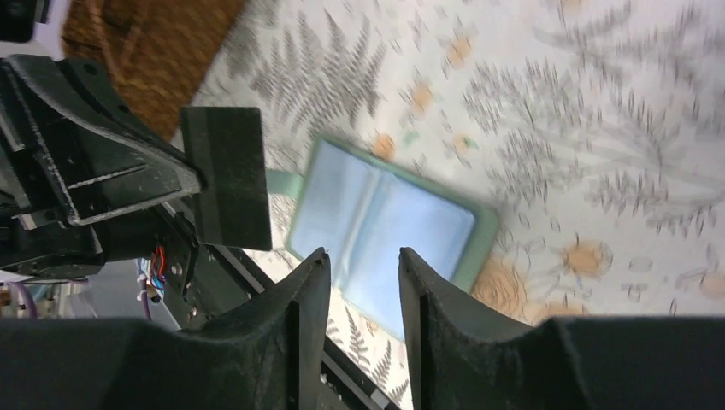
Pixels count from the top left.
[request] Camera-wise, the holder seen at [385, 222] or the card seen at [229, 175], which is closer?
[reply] The card
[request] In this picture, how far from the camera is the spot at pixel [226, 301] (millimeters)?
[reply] Roughly 386 millimeters
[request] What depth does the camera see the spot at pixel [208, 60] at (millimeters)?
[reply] Roughly 382 millimeters
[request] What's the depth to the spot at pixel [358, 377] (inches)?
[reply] Roughly 11.0 inches
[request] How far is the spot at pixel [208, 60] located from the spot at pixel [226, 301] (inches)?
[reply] Roughly 10.0 inches
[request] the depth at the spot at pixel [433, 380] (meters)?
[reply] Roughly 0.075 meters
